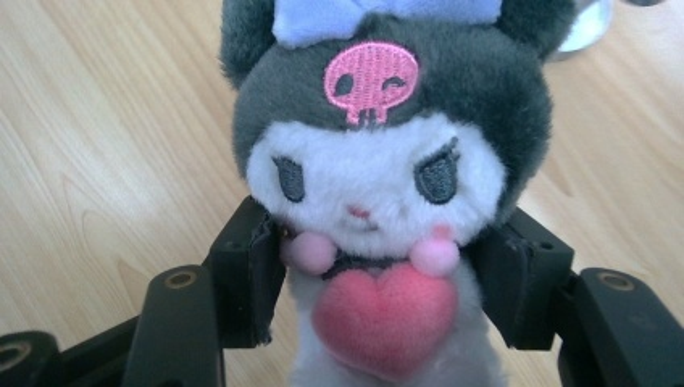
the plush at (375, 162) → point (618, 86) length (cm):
26.5
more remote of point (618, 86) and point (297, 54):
point (618, 86)
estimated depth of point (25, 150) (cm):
24.6
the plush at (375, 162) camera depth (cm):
6.9
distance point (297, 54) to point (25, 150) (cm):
28.0
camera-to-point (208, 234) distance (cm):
24.2
